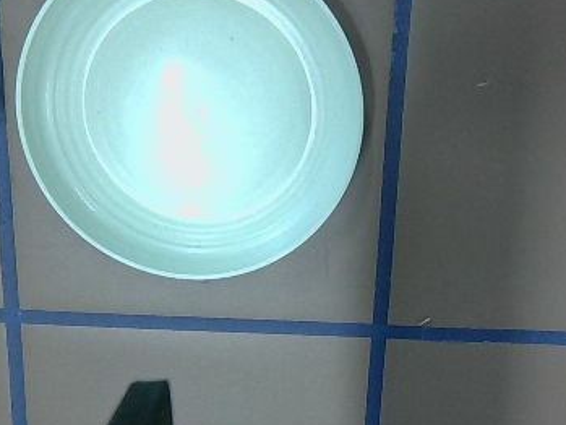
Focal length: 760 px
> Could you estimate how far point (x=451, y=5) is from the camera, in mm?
I'd estimate 435 millimeters.
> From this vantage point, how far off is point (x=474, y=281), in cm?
Close to 47.8 centimeters.
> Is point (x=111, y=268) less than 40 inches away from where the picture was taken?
yes
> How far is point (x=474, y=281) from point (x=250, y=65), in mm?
Looks like 195 millimeters.
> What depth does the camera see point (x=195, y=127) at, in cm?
Somewhere near 45.8 centimeters.
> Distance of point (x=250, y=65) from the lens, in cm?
44.6 centimeters or so.
